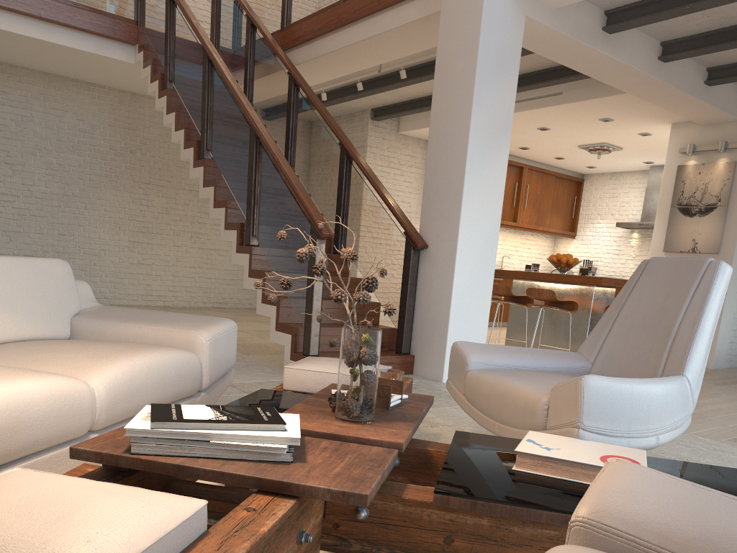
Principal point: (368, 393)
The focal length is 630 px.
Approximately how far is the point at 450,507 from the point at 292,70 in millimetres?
5939

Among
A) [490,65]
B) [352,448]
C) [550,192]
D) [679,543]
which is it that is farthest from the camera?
[550,192]

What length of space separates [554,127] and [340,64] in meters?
3.21

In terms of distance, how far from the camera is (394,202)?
5.17 metres

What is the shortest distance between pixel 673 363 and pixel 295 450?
182 cm

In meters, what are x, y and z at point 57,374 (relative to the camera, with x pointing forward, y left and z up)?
(2.04, 1.01, 0.06)

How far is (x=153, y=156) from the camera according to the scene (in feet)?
28.9

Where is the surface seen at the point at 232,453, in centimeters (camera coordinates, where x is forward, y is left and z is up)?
(143, 31, -14)

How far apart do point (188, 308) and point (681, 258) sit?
7.70 meters

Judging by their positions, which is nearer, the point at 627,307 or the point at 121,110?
the point at 627,307

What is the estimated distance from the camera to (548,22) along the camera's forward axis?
15.7 ft

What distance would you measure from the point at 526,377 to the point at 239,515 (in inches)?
69.1

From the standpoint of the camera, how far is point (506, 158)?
4809 mm

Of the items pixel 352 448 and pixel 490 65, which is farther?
pixel 490 65

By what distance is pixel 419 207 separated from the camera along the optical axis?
990cm

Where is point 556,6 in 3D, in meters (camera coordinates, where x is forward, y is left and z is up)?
(4.71, -1.41, 2.90)

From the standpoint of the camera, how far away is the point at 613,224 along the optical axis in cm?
1112

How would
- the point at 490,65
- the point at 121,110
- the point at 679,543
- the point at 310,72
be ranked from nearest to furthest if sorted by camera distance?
the point at 679,543 < the point at 490,65 < the point at 310,72 < the point at 121,110

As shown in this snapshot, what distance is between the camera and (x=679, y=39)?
18.2ft

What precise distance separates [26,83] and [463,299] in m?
6.50

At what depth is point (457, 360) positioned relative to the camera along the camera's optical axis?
2.98m

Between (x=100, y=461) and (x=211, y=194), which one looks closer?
(x=100, y=461)

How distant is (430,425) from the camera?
11.5ft
